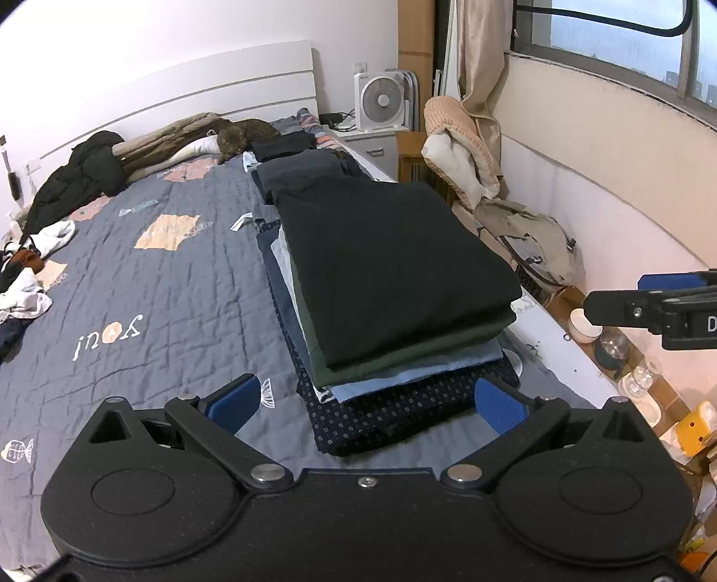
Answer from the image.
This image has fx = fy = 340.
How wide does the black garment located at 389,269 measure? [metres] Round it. about 0.23 metres
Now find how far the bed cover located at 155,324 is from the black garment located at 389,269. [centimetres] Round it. about 52 centimetres
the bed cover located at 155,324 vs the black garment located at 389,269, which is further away the bed cover
